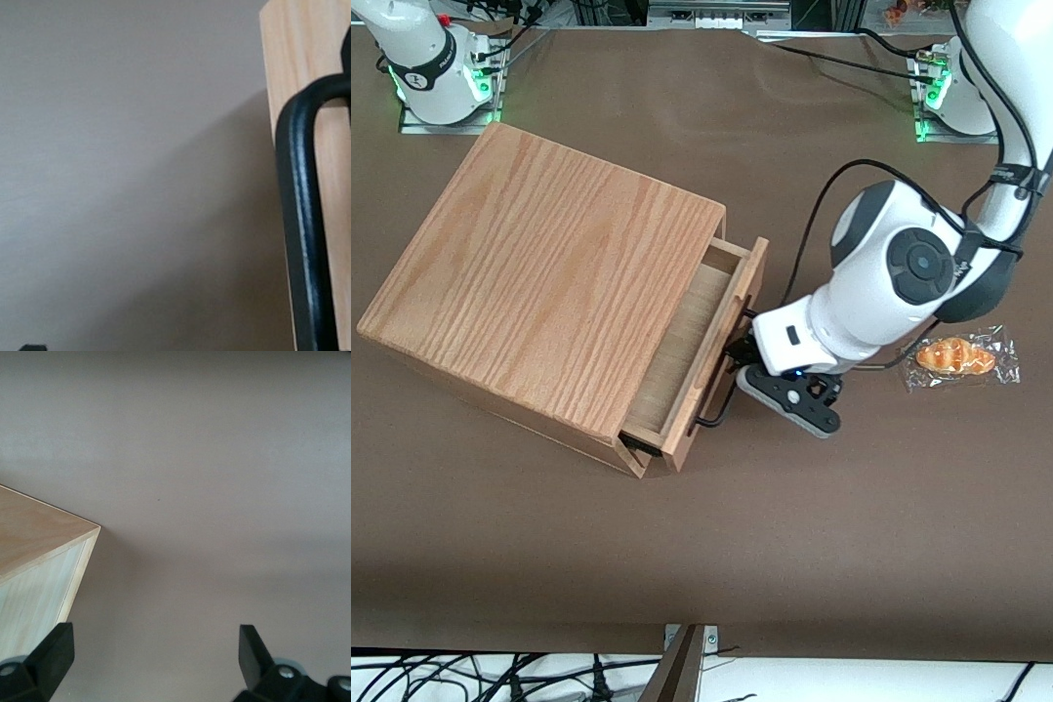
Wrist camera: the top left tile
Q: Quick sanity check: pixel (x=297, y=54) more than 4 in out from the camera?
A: yes
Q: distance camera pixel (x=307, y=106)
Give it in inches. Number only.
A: 4.9
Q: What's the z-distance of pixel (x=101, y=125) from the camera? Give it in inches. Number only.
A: 14.7
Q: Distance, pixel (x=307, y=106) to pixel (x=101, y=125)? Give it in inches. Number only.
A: 10.4
